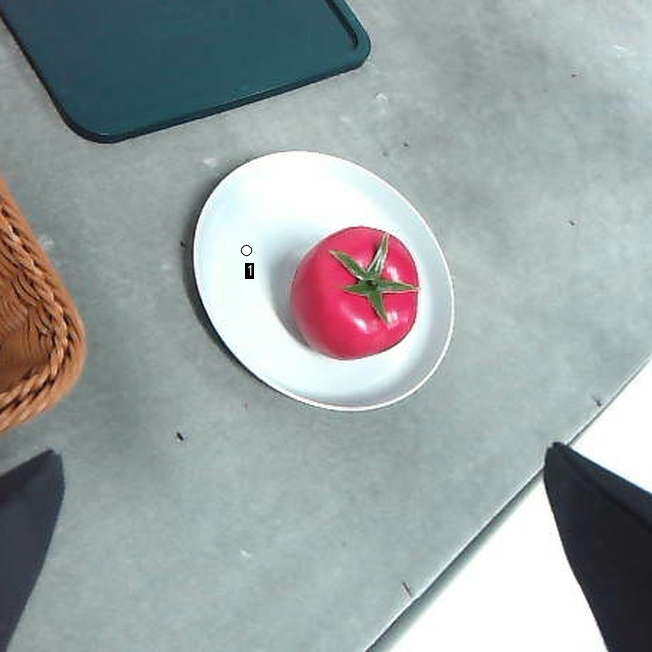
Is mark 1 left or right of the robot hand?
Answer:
Left
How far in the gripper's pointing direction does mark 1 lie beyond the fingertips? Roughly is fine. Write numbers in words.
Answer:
Thirty-one centimetres
